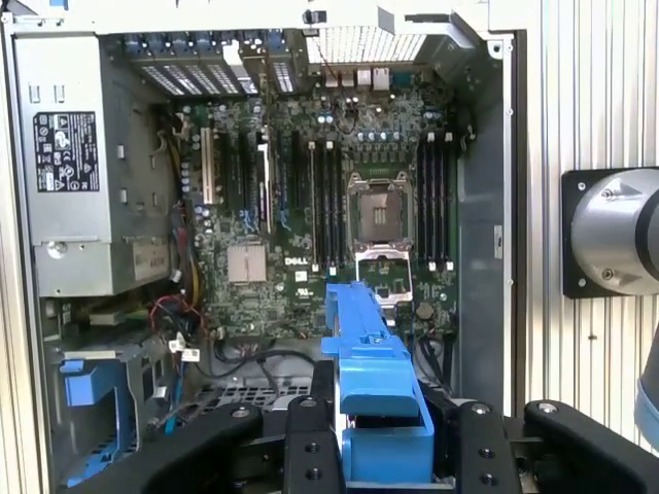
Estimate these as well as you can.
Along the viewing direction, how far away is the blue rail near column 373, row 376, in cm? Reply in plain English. From the viewpoint of this photo, the blue rail near column 373, row 376 is 11.5 cm away.
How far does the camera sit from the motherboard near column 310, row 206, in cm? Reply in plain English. The z-distance from the camera to the motherboard near column 310, row 206 is 48.3 cm.
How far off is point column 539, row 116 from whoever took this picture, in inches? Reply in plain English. Point column 539, row 116 has a depth from the camera of 19.7 in.
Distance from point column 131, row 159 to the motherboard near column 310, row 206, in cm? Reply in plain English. From the motherboard near column 310, row 206 to point column 131, row 159 it is 19.6 cm.
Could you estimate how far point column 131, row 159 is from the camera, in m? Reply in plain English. The range from the camera to point column 131, row 159 is 0.377 m.
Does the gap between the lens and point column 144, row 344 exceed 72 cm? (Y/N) N.
